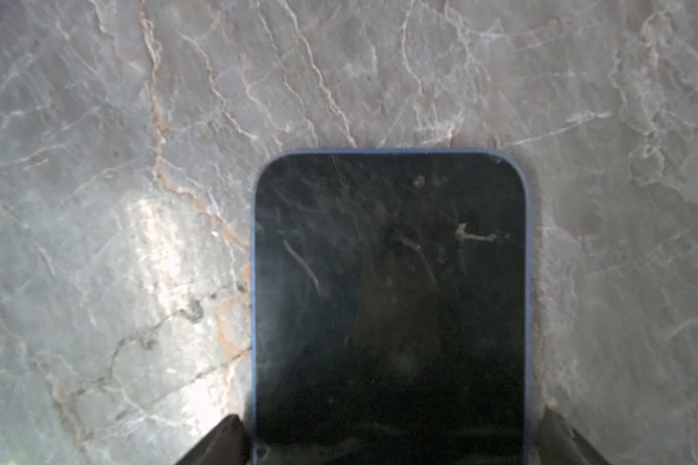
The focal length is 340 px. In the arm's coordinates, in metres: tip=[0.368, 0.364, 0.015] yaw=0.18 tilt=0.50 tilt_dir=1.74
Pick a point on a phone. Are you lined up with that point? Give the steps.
Phone: pixel (387, 420)
Where the gripper would land: (384, 436)
Error right in the image ≈ 0.001 m
Error up in the image ≈ 0.005 m
Image right, in the arm's axes = (cos(yaw), sin(yaw)) = (cos(0.18), sin(0.18)) = (0.984, 0.179)
Image up, in the arm's axes = (-sin(yaw), cos(yaw)) = (-0.179, 0.984)
Move = error right × image right + error up × image up = 0.001 × (0.984, 0.179) + 0.005 × (-0.179, 0.984) = (0.000, 0.005) m
Goal = tip + move = (0.368, 0.364) + (0.000, 0.005) = (0.368, 0.369) m
Length of the move = √(0.000² + 0.005²) = 0.005 m
Lined up (within 0.02 m)? 0.005 < 0.02, so yes
